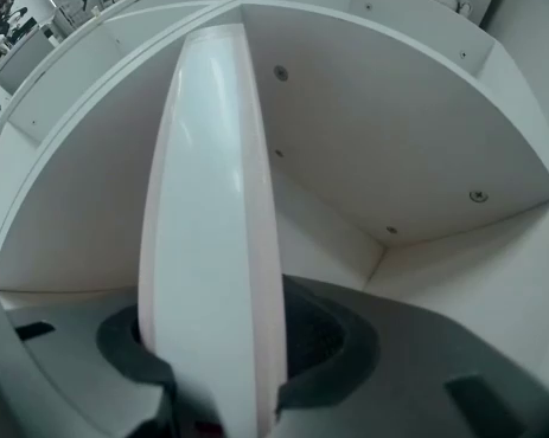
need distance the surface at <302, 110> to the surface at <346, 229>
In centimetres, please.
around 19.2 centimetres
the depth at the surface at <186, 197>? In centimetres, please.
around 6.4 centimetres
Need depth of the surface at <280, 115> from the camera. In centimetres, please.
around 17.2 centimetres
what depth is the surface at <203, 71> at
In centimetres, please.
around 6.8 centimetres
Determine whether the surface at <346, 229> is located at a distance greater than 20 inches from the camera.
no
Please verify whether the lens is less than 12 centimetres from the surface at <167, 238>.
yes
